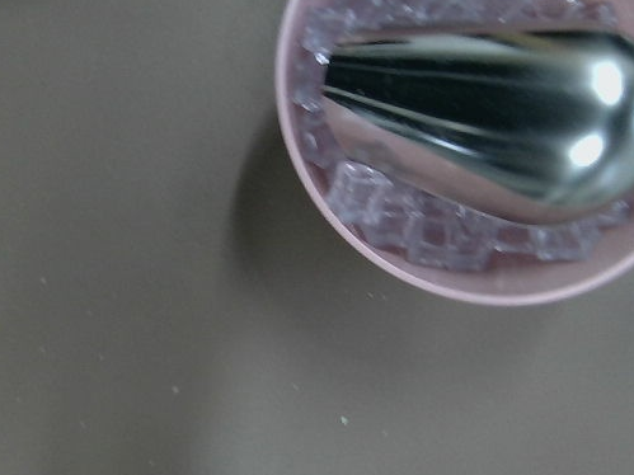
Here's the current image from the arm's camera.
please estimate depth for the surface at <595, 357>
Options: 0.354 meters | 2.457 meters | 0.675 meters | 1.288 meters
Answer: 0.354 meters
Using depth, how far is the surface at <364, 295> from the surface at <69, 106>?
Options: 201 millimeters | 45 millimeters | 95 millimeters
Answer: 201 millimeters
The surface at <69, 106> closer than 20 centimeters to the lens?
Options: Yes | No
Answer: No
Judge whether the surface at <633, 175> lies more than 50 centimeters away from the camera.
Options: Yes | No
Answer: No
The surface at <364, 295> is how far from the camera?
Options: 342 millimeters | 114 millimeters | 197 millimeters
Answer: 342 millimeters
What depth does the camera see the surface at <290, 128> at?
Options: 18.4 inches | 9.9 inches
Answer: 9.9 inches
